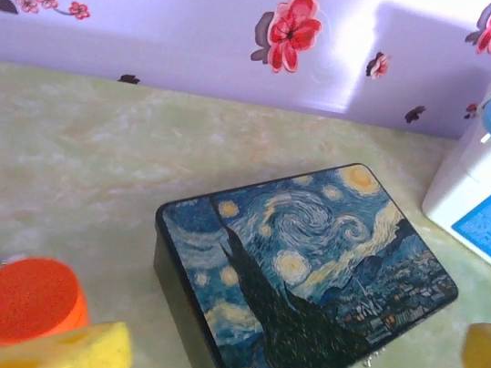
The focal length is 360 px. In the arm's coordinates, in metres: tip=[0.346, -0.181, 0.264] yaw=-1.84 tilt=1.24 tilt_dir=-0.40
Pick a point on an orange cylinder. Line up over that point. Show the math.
Orange cylinder: at (36, 298)
Going straight down, the gripper lands: below the image
Error right in the image ~ -0.105 m
Error up in the image ~ 0.049 m
Image right, in the arm's axes = (cos(yaw), sin(yaw)) = (cos(-1.84), sin(-1.84)) = (-0.266, -0.964)
Image up, in the arm's axes = (-sin(yaw), cos(yaw)) = (0.964, -0.266)
Move = error right * image right + error up * image up = -0.105 * (-0.266, -0.964) + 0.049 * (0.964, -0.266) = (0.075, 0.088) m
Target = tip + move = (0.346, -0.181) + (0.075, 0.088) = (0.421, -0.093) m
Length of the move = sqrt(0.075**2 + 0.088**2) = 0.116 m
Lined up already (within 0.02 m)? 0.116 >= 0.02, so no
